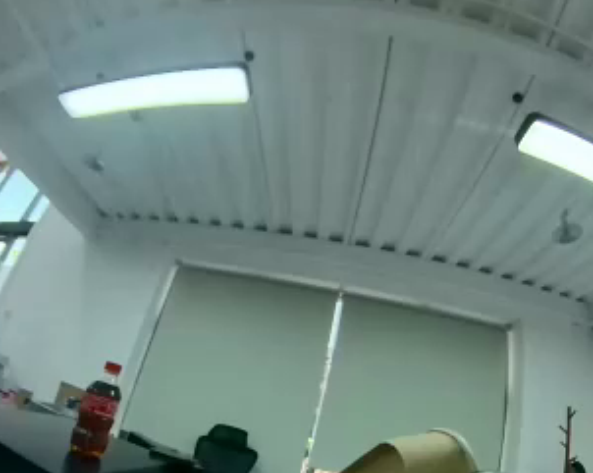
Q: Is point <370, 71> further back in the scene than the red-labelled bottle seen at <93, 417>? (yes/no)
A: Yes
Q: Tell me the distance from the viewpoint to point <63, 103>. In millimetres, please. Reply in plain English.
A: The z-distance from the camera to point <63, 103> is 1497 mm.
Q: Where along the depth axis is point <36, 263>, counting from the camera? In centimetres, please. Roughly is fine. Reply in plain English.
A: The estimated depth of point <36, 263> from the camera is 287 cm.
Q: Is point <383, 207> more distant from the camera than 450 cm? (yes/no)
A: No
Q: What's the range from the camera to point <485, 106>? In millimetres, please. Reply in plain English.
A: Seen from the camera, point <485, 106> lies at a depth of 1578 mm.
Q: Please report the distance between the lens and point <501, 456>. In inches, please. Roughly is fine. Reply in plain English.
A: In camera coordinates, point <501, 456> has a depth of 77 in.
